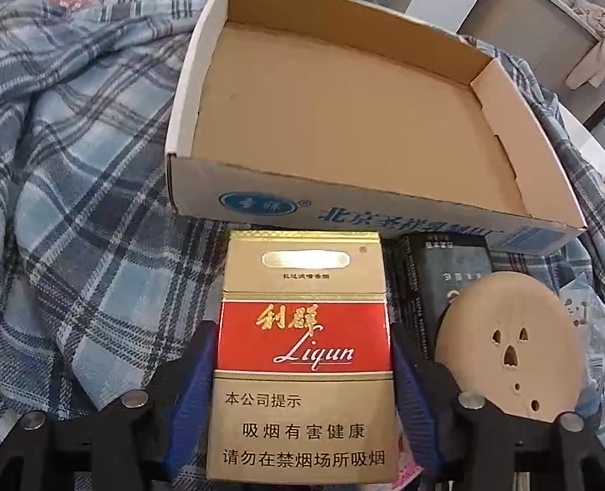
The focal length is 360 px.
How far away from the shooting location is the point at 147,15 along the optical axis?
0.215 metres

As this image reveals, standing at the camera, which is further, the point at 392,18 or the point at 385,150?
the point at 392,18

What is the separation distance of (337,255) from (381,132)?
12.5cm

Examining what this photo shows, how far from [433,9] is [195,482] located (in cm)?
134.9

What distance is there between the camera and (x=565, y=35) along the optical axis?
104.0 centimetres

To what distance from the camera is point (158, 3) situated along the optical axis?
0.228 metres

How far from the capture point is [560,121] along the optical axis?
331 mm

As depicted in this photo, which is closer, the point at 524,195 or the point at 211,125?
the point at 211,125

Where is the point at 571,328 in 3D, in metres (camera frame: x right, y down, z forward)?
(0.128, 0.041, 0.135)

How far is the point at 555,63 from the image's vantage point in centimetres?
119.8

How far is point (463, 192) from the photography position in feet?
0.711

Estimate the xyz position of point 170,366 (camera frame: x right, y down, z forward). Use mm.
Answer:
(-36, 33, 90)

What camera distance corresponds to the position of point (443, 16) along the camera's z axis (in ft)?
3.346

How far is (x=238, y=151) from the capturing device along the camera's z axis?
17.8 centimetres

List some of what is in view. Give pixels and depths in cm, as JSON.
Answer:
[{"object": "open cardboard box", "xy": [206, 190], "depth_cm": 13.6}, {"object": "dark pack", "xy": [455, 279], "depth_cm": 15.4}, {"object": "round beige disc", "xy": [514, 350], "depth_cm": 12.6}]

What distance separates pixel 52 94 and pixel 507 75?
0.336m

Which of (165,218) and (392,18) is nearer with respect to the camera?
(165,218)
